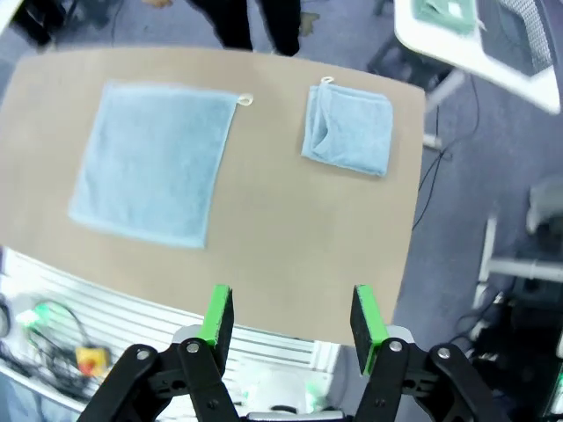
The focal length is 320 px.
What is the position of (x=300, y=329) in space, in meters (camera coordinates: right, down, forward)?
(0.034, 0.229, 0.627)

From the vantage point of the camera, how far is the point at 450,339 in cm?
151.7

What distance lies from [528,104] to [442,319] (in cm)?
153.4

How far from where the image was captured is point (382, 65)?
1.53 m

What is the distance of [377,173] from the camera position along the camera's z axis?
0.63 m

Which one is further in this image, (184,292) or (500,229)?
(500,229)

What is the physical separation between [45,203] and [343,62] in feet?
5.16

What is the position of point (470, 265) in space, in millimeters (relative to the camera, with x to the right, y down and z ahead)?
(1026, 266, 1534)

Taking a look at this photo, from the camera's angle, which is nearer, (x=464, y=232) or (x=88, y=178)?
(x=88, y=178)

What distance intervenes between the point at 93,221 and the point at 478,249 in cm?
177.2

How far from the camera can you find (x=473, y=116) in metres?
1.57

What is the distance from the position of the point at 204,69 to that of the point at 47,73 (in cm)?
49.4

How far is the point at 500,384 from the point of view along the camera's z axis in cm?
115.3

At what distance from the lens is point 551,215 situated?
1345 mm

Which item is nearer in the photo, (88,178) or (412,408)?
(88,178)

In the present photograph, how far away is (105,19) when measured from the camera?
5.268ft

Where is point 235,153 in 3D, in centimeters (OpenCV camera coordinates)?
(-10.0, -13.3, 64.6)

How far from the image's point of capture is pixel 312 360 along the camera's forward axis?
0.76 metres

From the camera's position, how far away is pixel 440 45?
684mm

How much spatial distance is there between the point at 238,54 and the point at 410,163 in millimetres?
457

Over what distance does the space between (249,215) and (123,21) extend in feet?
6.17
